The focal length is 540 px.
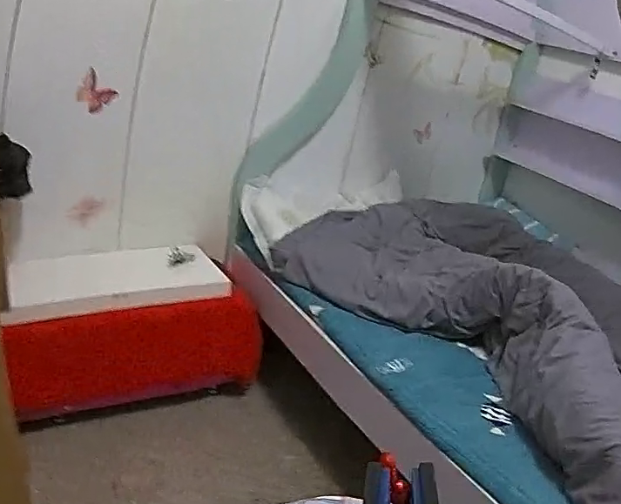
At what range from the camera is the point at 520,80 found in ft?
7.024

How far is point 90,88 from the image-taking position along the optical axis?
4.652 feet

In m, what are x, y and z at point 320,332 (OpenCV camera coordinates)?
(0.023, 0.198, 1.335)

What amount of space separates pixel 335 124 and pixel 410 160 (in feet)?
1.259

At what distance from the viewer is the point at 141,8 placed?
4.584ft

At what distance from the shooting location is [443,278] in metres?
1.357

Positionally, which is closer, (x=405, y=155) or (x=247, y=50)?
(x=247, y=50)

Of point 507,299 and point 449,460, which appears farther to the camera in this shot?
point 507,299

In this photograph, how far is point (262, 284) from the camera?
1.602m

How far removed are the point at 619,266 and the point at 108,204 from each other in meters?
1.797

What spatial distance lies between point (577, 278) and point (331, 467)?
0.898 m

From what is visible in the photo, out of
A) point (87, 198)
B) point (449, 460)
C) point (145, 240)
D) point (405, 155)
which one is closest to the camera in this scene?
point (449, 460)

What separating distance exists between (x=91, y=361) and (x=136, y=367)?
0.134 m

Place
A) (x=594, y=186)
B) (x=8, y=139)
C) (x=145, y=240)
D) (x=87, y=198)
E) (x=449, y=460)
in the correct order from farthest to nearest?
1. (x=594, y=186)
2. (x=145, y=240)
3. (x=87, y=198)
4. (x=8, y=139)
5. (x=449, y=460)

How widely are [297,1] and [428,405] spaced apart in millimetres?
1292

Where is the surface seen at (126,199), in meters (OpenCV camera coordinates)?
(-0.570, -0.175, 1.604)

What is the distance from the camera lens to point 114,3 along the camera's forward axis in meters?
1.353

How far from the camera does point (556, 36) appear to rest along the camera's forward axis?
78.75 inches

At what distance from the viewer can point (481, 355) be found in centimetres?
129.1

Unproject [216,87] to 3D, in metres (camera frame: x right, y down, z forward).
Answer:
(-0.300, -0.514, 1.609)

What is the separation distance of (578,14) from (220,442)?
6.881ft

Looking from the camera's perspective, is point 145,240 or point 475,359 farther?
point 145,240

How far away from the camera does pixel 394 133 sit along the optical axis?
1991mm
